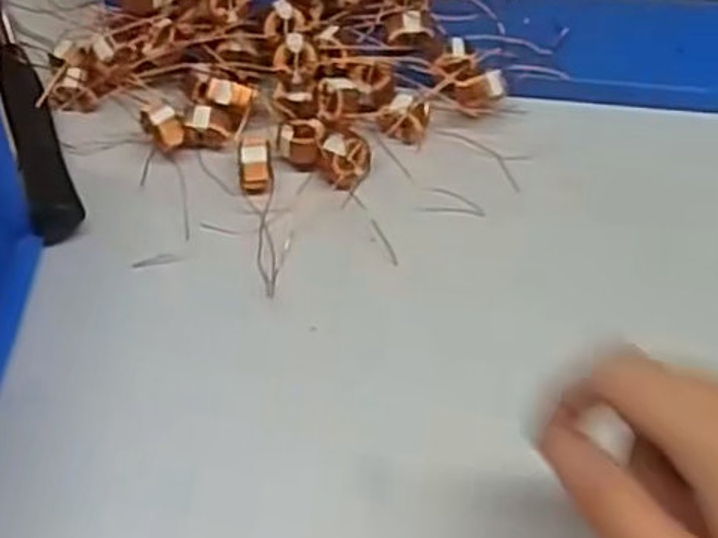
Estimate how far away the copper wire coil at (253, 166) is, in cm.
44.6
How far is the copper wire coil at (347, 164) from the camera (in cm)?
44.6
